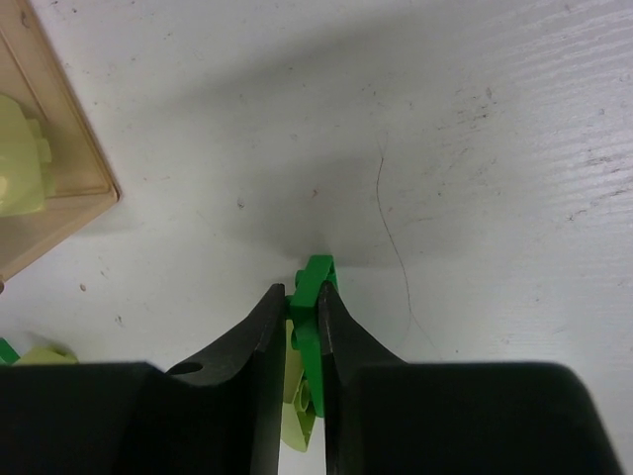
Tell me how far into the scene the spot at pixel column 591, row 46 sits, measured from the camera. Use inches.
3.9

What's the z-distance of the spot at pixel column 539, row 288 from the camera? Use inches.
5.5

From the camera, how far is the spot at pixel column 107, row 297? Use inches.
8.7

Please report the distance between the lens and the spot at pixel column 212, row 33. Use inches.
4.9

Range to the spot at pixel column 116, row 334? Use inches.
9.4

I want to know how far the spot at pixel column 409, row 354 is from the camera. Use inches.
6.9

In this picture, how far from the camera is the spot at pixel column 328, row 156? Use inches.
5.3

